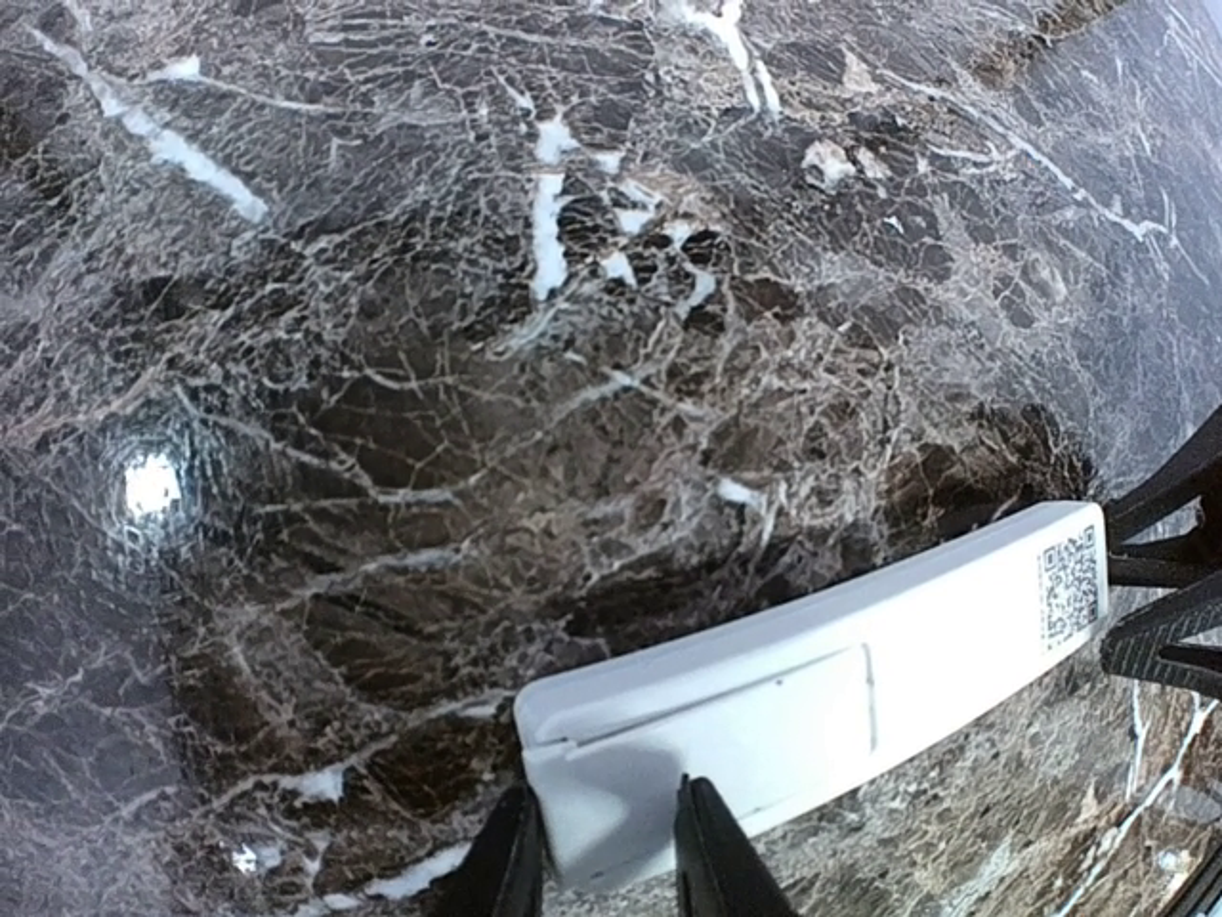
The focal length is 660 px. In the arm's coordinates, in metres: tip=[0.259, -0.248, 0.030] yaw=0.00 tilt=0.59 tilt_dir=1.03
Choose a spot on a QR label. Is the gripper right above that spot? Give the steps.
QR label: pixel (1072, 562)
Going straight down, the gripper lands at: (610, 808)
Error right in the picture ≈ 0.117 m
Error up in the picture ≈ 0.029 m
Picture right, in the arm's axes = (cos(yaw), sin(yaw)) = (cos(0.00), sin(0.00)) = (1.000, 0.000)
Picture up, in the arm's axes = (-sin(yaw), cos(yaw)) = (0.000, 1.000)
Move = error right × picture right + error up × picture up = 0.117 × (1.000, 0.000) + 0.029 × (0.000, 1.000) = (0.117, 0.029) m
Goal = tip + move = (0.259, -0.248) + (0.117, 0.029) = (0.376, -0.219) m
Distance to move = √(0.117² + 0.029²) = 0.121 m
Lined up (within 0.02 m)? 0.121 ≥ 0.02, so no
